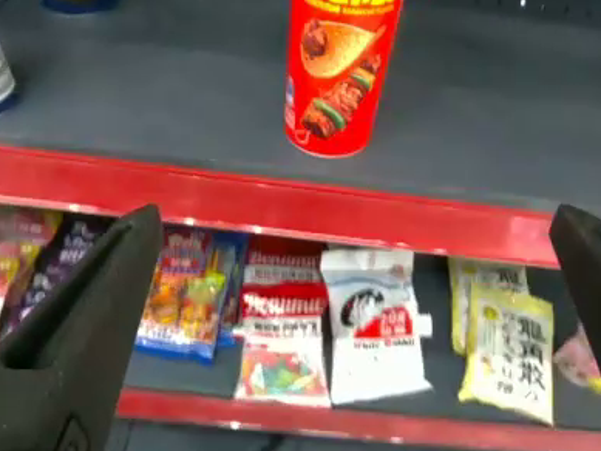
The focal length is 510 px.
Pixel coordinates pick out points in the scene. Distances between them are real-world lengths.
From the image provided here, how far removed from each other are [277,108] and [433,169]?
0.430 ft

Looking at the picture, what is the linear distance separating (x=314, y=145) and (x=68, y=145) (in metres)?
0.169

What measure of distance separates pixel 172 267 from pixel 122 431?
17.66 inches

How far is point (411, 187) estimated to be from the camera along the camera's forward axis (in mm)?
357

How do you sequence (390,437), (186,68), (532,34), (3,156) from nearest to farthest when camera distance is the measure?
(3,156)
(186,68)
(532,34)
(390,437)

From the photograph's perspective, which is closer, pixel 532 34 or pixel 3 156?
pixel 3 156

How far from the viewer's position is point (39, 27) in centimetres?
45.9

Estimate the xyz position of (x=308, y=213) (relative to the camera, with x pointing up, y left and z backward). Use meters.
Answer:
(0.007, -0.006, -0.363)

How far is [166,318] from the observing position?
715 mm

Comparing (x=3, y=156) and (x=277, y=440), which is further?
(x=277, y=440)

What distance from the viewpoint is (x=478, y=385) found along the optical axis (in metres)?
0.703

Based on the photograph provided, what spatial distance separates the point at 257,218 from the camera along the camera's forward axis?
0.366 m

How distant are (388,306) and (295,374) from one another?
16.6 cm

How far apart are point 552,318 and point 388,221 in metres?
0.565

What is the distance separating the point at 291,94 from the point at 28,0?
0.309m

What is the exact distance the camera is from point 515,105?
1.457 feet

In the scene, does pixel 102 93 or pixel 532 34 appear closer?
pixel 102 93

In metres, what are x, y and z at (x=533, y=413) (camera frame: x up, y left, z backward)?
(-0.262, -0.325, -0.692)

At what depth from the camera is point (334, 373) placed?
700 mm

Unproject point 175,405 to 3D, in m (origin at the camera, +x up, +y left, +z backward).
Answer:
(-0.245, 0.169, -0.690)

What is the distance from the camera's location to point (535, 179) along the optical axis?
14.88 inches

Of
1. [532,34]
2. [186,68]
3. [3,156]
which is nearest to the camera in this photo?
[3,156]

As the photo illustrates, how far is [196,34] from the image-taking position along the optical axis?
475mm
